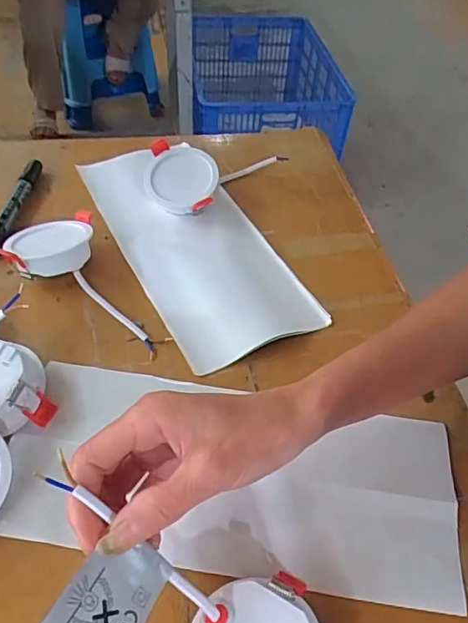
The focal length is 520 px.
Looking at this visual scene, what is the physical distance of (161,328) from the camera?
1.389 ft

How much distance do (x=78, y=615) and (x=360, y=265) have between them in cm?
35.9

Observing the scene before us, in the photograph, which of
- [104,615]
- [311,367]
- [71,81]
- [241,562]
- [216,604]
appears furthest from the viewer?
[71,81]

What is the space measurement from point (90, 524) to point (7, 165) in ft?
1.46

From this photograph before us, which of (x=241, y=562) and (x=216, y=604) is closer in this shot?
(x=216, y=604)

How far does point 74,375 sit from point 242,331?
13.3 centimetres

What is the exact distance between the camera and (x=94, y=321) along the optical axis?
1.402ft

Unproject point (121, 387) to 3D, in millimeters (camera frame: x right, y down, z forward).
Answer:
(-83, 57, 387)

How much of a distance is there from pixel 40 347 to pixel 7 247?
0.10 m

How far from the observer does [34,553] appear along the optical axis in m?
0.30

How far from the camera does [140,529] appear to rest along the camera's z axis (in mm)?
244

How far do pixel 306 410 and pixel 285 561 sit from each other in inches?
3.97

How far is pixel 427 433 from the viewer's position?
0.36 meters

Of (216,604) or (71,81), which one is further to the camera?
(71,81)

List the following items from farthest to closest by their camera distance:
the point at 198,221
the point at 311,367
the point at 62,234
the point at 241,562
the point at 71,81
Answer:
the point at 71,81, the point at 198,221, the point at 62,234, the point at 311,367, the point at 241,562

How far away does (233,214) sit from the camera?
0.53 m

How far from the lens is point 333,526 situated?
12.66 inches

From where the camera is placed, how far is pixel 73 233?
18.03 inches

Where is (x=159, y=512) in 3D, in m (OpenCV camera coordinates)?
(-0.035, 0.094, 0.243)

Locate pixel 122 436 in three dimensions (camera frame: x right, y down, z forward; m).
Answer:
(-0.055, 0.062, 0.257)

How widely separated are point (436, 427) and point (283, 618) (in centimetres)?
17.7

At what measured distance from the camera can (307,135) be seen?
0.63 metres

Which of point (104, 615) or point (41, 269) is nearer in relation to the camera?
point (104, 615)
